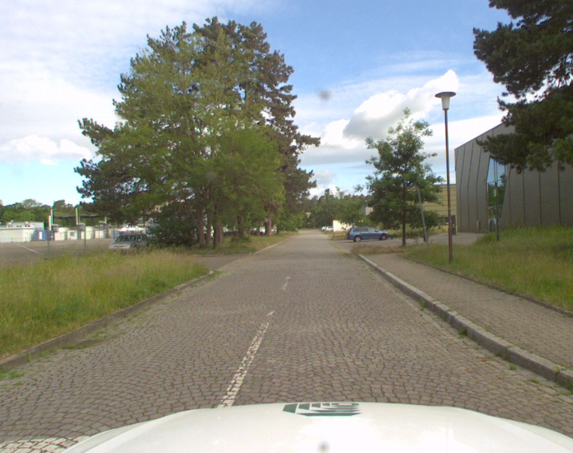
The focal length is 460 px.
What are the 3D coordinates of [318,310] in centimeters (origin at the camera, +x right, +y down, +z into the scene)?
(62, 150, 840)

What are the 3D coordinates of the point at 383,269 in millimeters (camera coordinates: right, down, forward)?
(3304, 1415, 15414)

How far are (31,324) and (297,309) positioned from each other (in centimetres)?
428

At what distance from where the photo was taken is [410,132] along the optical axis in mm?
24072

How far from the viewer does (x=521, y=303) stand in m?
7.86

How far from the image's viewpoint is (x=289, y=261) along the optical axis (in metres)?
21.2

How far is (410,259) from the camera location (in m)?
18.4

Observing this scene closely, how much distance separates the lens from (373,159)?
2706cm

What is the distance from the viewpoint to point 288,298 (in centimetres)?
989

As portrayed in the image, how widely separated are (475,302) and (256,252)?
23567 mm

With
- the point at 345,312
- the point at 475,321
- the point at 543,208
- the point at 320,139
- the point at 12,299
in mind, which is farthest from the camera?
the point at 320,139

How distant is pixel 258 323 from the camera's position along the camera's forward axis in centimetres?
759

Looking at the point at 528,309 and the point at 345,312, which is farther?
the point at 345,312

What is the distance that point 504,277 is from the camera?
10254 millimetres

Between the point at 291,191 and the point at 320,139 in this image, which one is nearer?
the point at 320,139

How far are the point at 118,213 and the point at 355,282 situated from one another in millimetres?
28462

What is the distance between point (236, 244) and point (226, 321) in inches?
1136

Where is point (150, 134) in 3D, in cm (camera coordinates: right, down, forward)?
(-833, -565, 2949)

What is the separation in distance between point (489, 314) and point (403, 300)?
2780 millimetres

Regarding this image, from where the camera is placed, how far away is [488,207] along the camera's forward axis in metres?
44.6

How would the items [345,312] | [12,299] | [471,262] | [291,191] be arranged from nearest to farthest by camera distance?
[345,312]
[12,299]
[471,262]
[291,191]

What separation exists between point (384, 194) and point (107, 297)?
1761 cm
